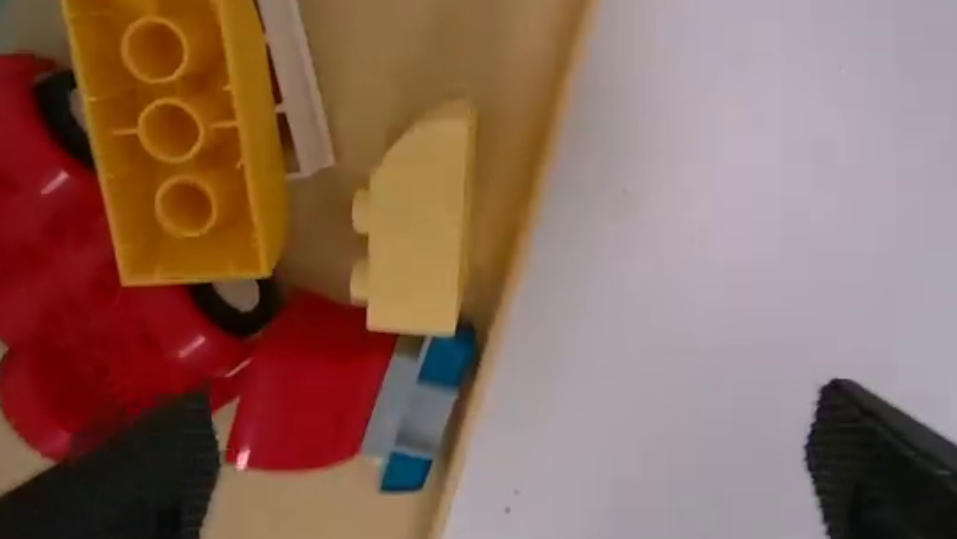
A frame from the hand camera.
The gripper's vertical error to the hollow yellow block @ <166, 40>, expressed in its own frame, is 3.4 cm up.
In the gripper's forward direction, the gap from the tips to the hollow yellow block @ <166, 40> measures 7.0 cm.
In the left-right direction, the hollow yellow block @ <166, 40> is displaced from the claw by 7.2 cm to the left.
